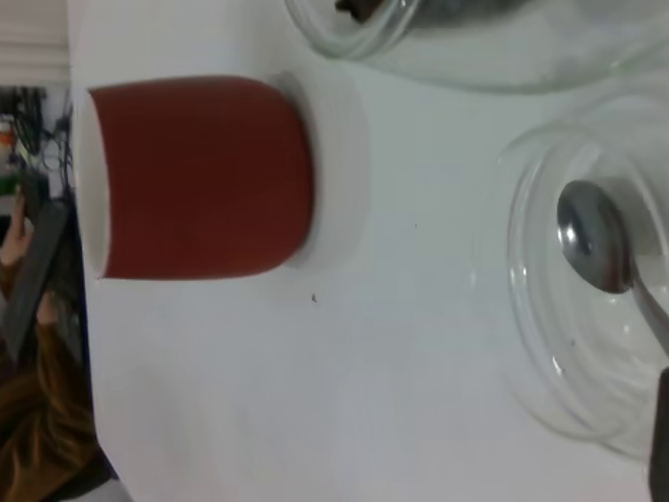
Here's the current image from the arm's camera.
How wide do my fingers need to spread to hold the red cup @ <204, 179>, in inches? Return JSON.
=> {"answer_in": 4.3}
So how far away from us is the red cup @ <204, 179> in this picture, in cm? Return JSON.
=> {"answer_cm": 35.2}
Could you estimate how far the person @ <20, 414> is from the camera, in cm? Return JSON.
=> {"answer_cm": 197.9}
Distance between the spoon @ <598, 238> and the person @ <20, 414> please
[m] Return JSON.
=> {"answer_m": 2.056}
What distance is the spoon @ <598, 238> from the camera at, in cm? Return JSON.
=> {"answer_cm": 21.1}
